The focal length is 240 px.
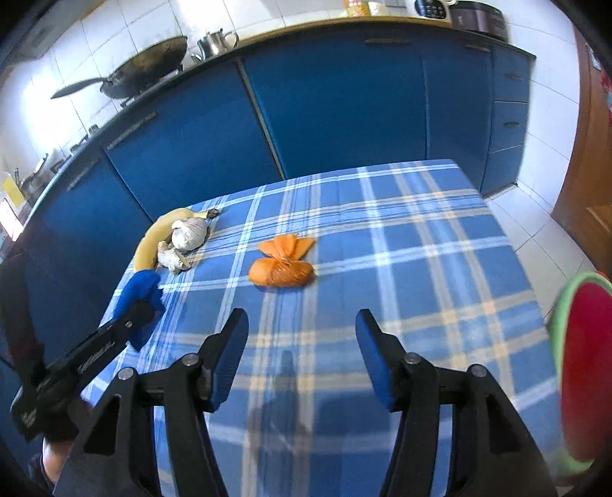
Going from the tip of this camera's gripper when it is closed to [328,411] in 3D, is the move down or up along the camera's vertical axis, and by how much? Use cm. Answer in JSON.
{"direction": "down", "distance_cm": 7.4}

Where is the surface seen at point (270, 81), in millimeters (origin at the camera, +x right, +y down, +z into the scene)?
(-74, -372, 405)

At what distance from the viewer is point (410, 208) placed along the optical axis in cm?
24.1

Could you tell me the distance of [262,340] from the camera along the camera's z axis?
0.616ft

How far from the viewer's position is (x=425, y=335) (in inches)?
5.98

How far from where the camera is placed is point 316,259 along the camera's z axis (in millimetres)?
230

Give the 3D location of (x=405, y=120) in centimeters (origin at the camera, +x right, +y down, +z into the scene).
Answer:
(28.5, -37.6, 54.2)

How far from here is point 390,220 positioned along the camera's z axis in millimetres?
236

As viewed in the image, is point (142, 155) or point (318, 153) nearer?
point (142, 155)

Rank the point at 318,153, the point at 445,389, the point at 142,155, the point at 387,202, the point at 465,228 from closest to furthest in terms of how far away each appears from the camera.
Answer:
the point at 445,389
the point at 465,228
the point at 387,202
the point at 142,155
the point at 318,153

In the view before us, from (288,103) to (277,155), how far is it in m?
0.136

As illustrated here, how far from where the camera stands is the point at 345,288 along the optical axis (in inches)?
7.87

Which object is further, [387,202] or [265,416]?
[387,202]

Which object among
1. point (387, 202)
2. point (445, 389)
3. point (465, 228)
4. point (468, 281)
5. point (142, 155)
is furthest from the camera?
point (142, 155)

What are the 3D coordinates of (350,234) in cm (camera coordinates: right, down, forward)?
(4.8, -1.9, 23.8)

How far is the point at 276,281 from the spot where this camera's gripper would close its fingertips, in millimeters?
74

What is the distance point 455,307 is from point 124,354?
361 millimetres

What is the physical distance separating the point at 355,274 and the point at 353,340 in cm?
6.1

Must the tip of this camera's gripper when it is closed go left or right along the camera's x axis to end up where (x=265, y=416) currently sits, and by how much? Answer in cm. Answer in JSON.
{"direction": "left", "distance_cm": 3.0}

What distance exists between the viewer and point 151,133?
39.8cm

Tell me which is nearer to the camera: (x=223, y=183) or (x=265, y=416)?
(x=265, y=416)

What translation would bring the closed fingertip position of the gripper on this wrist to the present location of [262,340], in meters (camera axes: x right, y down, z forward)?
(-0.037, 0.038, 0.058)

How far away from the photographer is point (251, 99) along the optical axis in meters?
0.427

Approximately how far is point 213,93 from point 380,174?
1.278 ft

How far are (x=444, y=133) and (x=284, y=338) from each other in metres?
0.781

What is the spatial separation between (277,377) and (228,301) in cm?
9.5

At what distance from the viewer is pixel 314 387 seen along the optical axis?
0.495ft
